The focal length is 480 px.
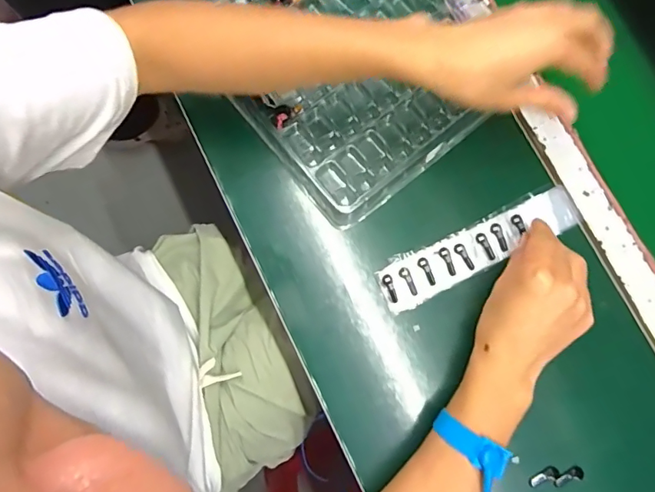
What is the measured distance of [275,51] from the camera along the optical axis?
0.367 metres

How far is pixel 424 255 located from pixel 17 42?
0.347 meters

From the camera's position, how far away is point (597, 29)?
378 mm

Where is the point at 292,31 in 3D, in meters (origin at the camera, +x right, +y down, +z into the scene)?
(-0.027, -0.161, 0.361)

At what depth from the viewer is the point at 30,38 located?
0.307 m

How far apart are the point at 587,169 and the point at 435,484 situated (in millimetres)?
330

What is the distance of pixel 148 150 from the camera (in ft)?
4.008

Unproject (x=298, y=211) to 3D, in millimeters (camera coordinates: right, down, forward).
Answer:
(-28, -33, 462)

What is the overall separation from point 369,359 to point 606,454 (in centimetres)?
22.8

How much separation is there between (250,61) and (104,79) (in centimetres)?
10.9

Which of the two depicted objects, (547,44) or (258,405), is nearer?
(547,44)

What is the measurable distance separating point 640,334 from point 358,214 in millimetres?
288

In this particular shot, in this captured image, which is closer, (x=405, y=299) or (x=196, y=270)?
(x=405, y=299)

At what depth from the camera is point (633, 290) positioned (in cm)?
45.7

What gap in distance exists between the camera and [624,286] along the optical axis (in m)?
0.457

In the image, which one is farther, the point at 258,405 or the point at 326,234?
the point at 258,405

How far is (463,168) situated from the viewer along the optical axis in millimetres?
586

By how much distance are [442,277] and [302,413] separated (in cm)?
25.2

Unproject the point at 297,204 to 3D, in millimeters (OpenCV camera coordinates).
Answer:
(-29, -40, 465)

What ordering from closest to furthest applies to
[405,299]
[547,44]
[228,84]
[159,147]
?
[547,44], [228,84], [405,299], [159,147]

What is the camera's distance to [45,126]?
0.309 m

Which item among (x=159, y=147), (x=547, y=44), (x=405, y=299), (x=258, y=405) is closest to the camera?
(x=547, y=44)

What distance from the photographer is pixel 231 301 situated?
1.974 ft
